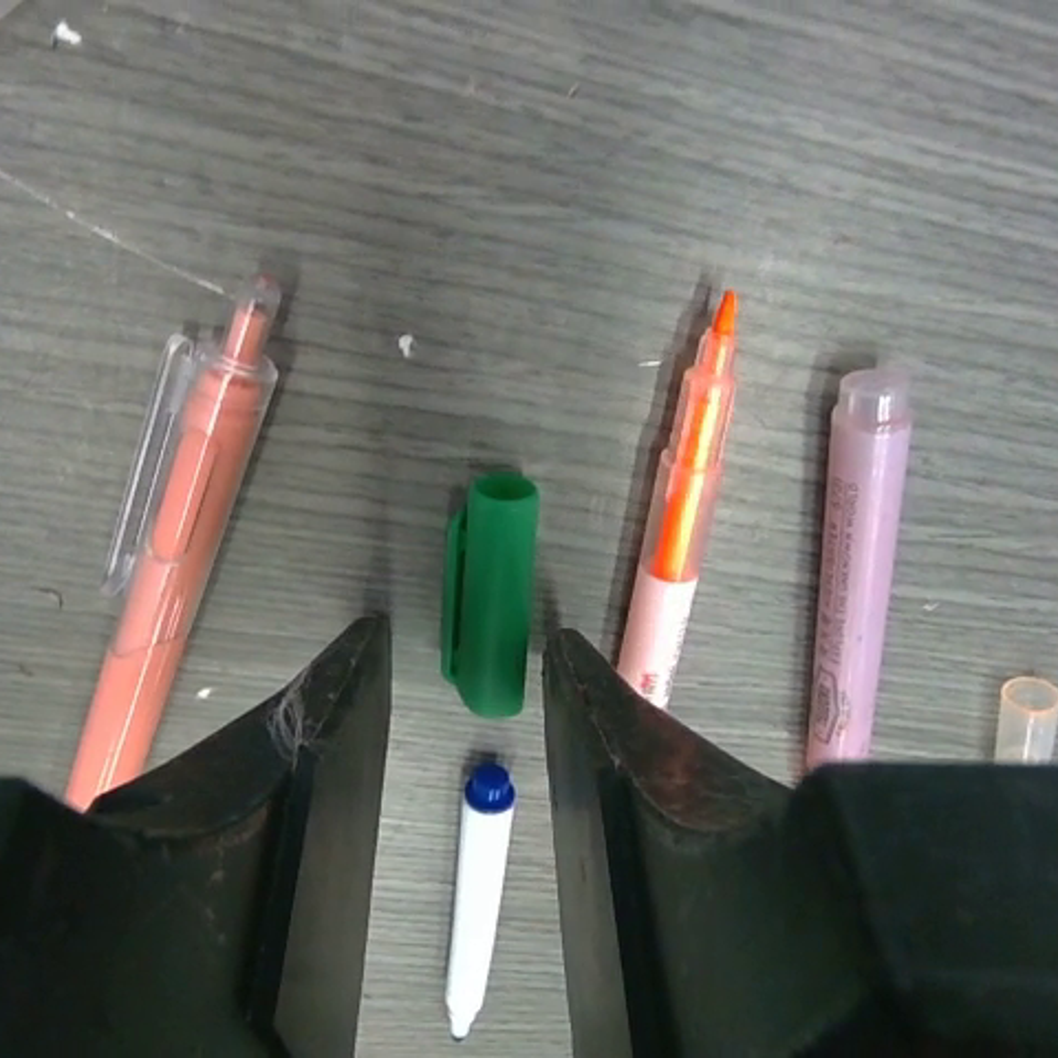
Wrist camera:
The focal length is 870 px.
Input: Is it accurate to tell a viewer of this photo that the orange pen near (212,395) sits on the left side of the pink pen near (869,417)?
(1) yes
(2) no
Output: (1) yes
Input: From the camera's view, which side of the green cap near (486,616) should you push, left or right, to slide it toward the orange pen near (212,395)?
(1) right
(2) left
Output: (1) right
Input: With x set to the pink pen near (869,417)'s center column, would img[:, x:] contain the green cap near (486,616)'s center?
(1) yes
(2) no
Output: (2) no
